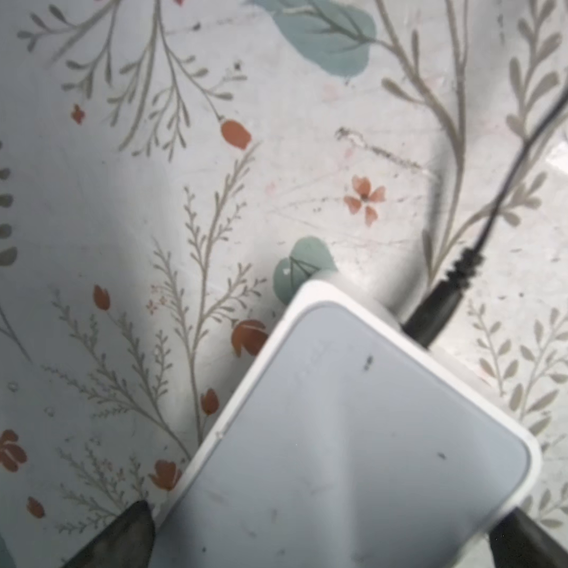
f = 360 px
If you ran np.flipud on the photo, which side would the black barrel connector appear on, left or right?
right
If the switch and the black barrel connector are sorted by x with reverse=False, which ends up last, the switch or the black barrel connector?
the black barrel connector
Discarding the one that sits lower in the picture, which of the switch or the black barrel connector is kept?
the black barrel connector
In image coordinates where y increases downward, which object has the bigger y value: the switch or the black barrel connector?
the switch
